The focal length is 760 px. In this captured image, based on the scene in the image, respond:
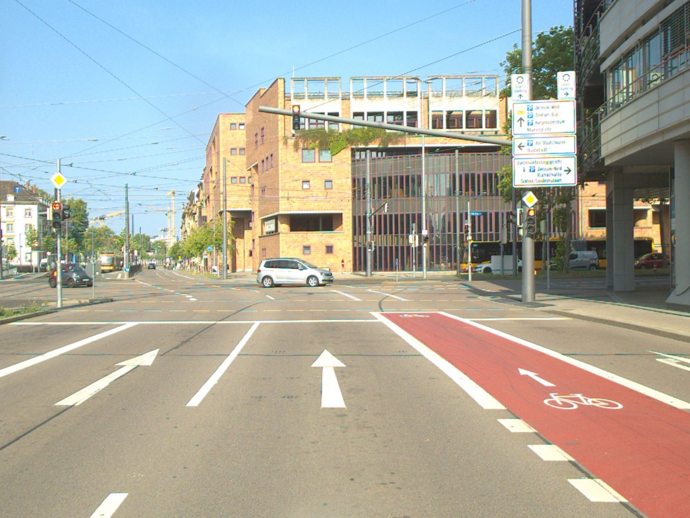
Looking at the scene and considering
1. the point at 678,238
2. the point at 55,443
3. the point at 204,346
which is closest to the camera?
the point at 55,443

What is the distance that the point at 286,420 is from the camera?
7.22m

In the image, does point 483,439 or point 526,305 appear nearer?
point 483,439

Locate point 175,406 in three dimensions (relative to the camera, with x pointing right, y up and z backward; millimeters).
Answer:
(-1766, -1462, -7891)

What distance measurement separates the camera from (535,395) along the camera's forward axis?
338 inches

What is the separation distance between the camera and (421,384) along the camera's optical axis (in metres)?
9.30

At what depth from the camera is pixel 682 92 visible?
18.9 metres

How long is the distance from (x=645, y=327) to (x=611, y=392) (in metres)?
8.05

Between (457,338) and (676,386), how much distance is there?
18.2 feet

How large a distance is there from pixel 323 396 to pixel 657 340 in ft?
27.2

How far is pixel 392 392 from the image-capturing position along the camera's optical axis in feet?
28.5

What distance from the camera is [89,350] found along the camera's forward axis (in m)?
12.6

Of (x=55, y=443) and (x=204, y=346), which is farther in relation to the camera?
(x=204, y=346)

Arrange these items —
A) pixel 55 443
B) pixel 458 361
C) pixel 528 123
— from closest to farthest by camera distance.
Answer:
pixel 55 443 < pixel 458 361 < pixel 528 123

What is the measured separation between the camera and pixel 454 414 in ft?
24.7

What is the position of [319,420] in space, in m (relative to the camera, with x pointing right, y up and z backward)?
(-0.24, -1.47, -7.27)

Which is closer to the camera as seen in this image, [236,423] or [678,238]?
[236,423]

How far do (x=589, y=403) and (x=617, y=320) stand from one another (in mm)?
9989

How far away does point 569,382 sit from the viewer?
9.50 m

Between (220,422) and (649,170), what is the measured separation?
26018 mm

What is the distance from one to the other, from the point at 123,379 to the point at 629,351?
812cm

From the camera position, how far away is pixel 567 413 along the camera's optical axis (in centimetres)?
762

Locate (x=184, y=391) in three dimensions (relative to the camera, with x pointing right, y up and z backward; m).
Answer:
(-1.86, -1.46, -8.77)
